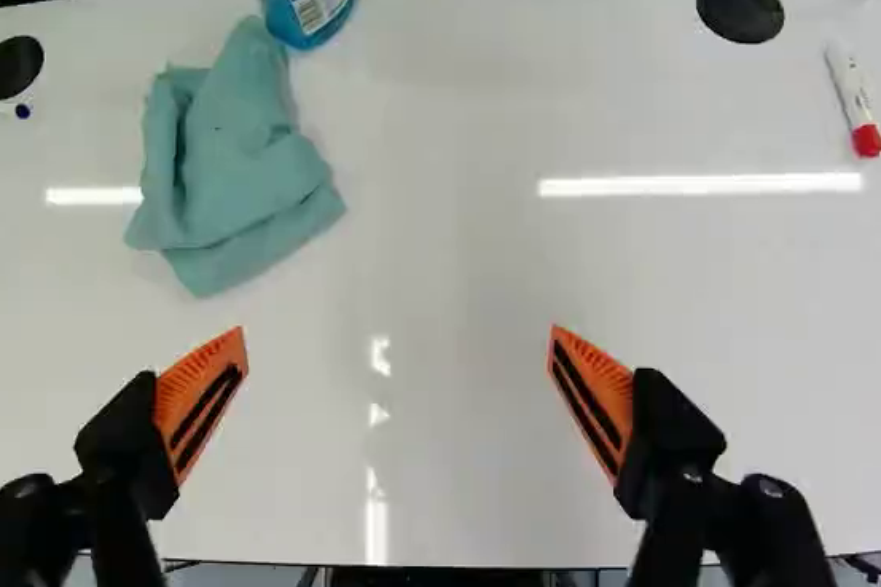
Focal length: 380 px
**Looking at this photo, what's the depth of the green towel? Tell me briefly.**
The z-distance from the camera to the green towel is 33.6 centimeters.

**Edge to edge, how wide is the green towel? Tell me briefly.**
The green towel has a width of 17.9 centimeters.

